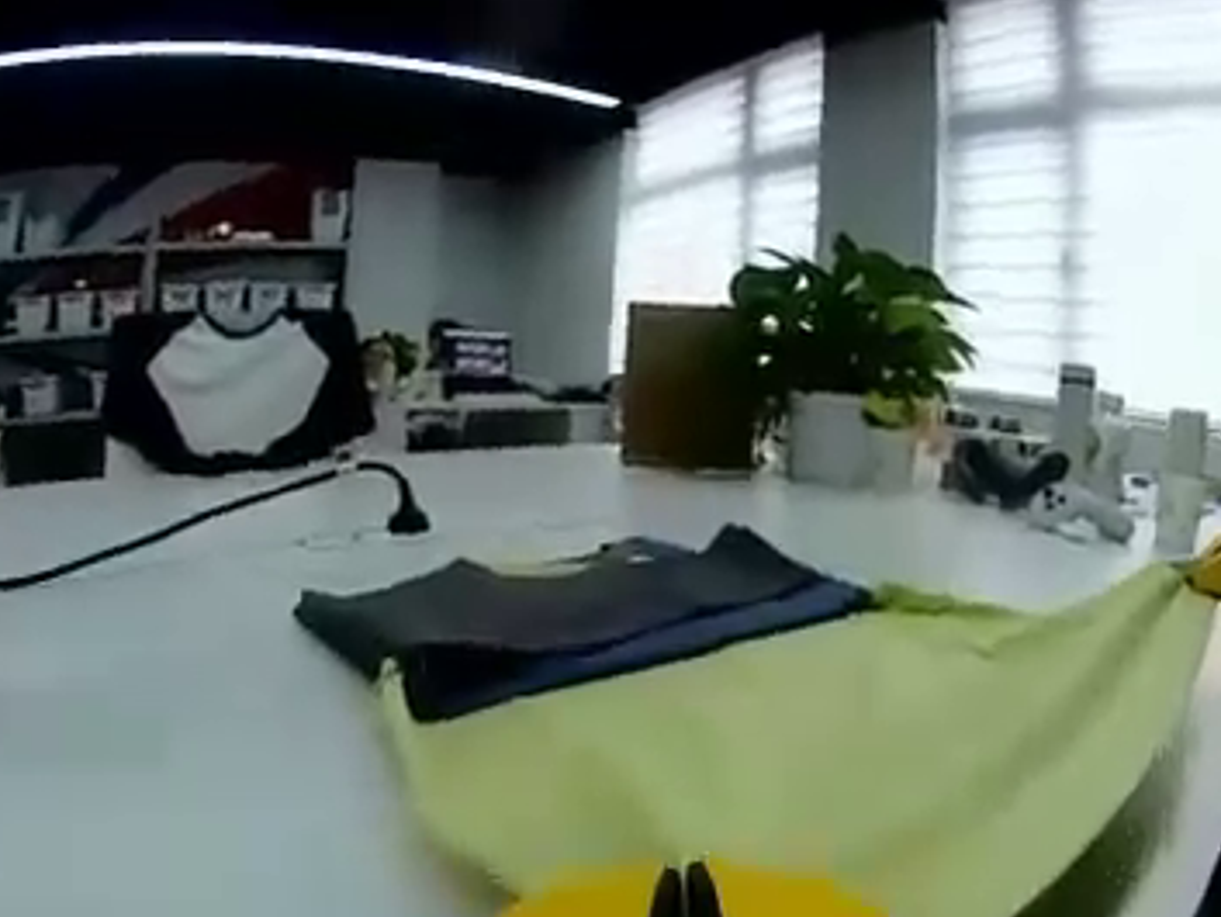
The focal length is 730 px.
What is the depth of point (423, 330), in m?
4.932
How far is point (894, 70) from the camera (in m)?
2.598
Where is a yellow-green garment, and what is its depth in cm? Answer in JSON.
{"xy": [932, 752], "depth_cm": 22.6}
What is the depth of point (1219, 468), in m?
1.840
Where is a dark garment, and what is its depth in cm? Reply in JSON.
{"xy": [472, 634], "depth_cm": 32.3}
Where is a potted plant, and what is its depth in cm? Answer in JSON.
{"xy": [849, 340], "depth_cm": 100.1}
